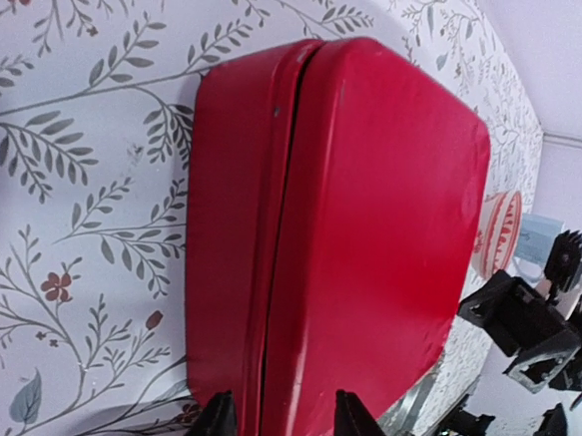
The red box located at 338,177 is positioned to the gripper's right.
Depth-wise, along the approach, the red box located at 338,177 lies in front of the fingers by 3.4 centimeters.
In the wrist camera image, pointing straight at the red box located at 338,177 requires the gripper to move up.
